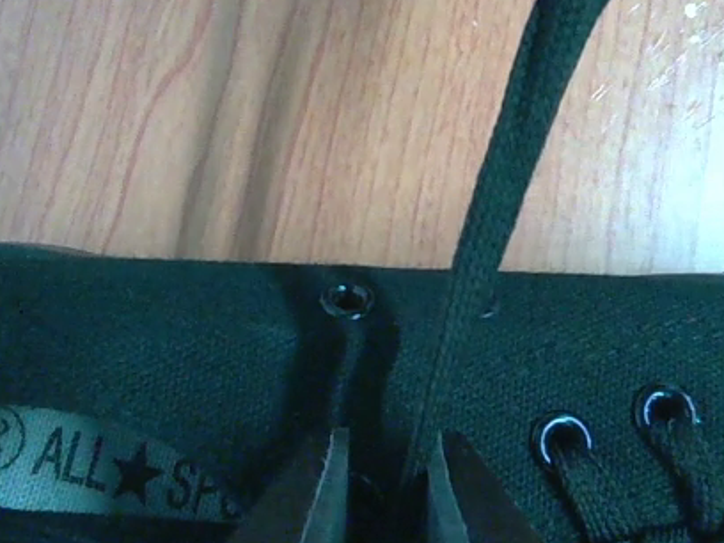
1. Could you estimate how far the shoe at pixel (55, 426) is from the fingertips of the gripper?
Around 47 millimeters
